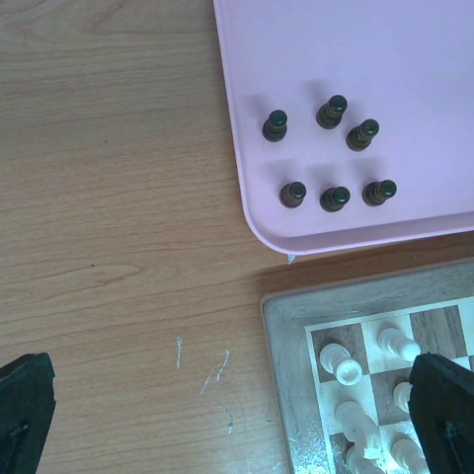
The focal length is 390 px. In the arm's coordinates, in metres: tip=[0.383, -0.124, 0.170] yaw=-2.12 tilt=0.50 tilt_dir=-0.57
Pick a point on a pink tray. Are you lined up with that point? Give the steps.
Pink tray: at (451, 74)
Where the gripper would land: (229, 309)
Gap right in the image ≈ 0.150 m
Gap up in the image ≈ 0.156 m
Image right, in the arm's axes = (cos(yaw), sin(yaw)) = (cos(-2.12), sin(-2.12)) = (-0.522, -0.853)
Image up, in the arm's axes = (-sin(yaw), cos(yaw)) = (0.853, -0.522)
Move = gap right × image right + gap up × image up = 0.150 × (-0.522, -0.853) + 0.156 × (0.853, -0.522) = (0.055, -0.209) m
New position = tip + move = (0.383, -0.124) + (0.055, -0.209) = (0.438, -0.333) m
Length of the move = √(0.055² + (-0.209)²) = 0.216 m
Lined up (within 0.02 m)? 0.216 ≥ 0.02, so no
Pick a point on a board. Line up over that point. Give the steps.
Board: at (453, 308)
Where the gripper would land: (229, 309)
Gap right in the image ≈ 0.133 m
Gap up in the image ≈ 0.003 m
Image right, in the arm's axes = (cos(yaw), sin(yaw)) = (cos(-2.12), sin(-2.12)) = (-0.522, -0.853)
Image up, in the arm's axes = (-sin(yaw), cos(yaw)) = (0.853, -0.522)
Move = gap right × image right + gap up × image up = 0.133 × (-0.522, -0.853) + 0.003 × (0.853, -0.522) = (-0.067, -0.115) m
New position = tip + move = (0.383, -0.124) + (-0.067, -0.115) = (0.316, -0.239) m
Length of the move = √((-0.067)² + (-0.115)²) = 0.133 m
Lined up to begin with (within 0.02 m)? 0.133 ≥ 0.02, so no
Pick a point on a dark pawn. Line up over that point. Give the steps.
Dark pawn: at (361, 135)
Where the gripper would land: (229, 309)
Gap right in the image ≈ 0.082 m
Gap up in the image ≈ 0.108 m
Image right, in the arm's axes = (cos(yaw), sin(yaw)) = (cos(-2.12), sin(-2.12)) = (-0.522, -0.853)
Image up, in the arm's axes = (-sin(yaw), cos(yaw)) = (0.853, -0.522)
Move = gap right × image right + gap up × image up = 0.082 × (-0.522, -0.853) + 0.108 × (0.853, -0.522) = (0.049, -0.126) m
New position = tip + move = (0.383, -0.124) + (0.049, -0.126) = (0.432, -0.250) m
Length of the move = √(0.049² + (-0.126)²) = 0.135 m
Lined up to begin with (within 0.02 m)? 0.135 ≥ 0.02, so no
